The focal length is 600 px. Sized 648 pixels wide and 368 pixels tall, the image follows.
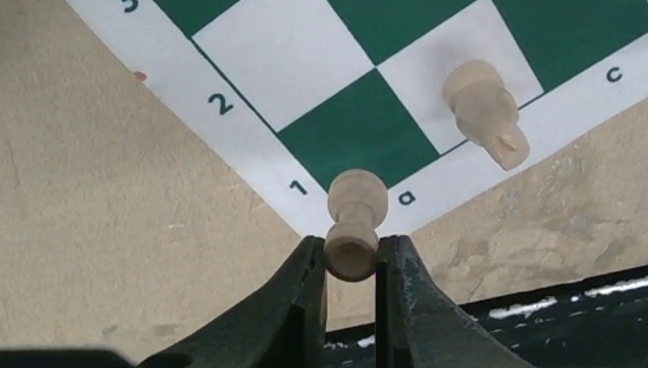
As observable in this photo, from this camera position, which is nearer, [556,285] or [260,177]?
[260,177]

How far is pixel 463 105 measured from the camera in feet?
0.520

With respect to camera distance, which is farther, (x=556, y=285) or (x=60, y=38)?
(x=556, y=285)

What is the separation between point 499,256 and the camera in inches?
8.24

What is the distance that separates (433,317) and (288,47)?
9.7 cm

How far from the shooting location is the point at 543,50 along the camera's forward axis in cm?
16.3

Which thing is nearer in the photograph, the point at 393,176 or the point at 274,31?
the point at 274,31

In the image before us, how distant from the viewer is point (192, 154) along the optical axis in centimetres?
18.7

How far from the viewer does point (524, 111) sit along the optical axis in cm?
17.4

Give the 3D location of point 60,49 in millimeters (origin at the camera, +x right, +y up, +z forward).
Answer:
(-71, 37, 168)

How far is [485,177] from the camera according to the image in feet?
0.619

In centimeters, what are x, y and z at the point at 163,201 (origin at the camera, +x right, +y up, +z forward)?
(-5.0, -0.5, 19.7)

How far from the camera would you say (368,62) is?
0.548 ft

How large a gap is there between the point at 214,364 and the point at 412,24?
115 mm

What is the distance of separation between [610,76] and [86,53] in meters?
0.150

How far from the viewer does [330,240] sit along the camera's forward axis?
13.7cm

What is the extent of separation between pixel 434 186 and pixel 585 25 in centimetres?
6.7

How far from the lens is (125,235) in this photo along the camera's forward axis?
205 mm

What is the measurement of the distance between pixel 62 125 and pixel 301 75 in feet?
0.236

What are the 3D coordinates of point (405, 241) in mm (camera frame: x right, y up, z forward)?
(20, -13, 140)

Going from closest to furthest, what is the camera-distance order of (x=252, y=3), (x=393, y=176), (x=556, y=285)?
(x=252, y=3) < (x=393, y=176) < (x=556, y=285)

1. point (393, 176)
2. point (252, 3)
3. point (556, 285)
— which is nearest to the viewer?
point (252, 3)

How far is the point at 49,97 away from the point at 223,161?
0.169 ft
